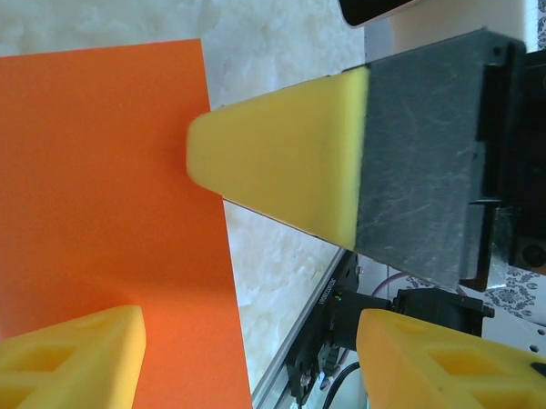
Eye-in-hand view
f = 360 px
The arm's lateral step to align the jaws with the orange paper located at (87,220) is 4.4 cm left.
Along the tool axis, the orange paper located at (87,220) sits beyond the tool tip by 1.4 cm.
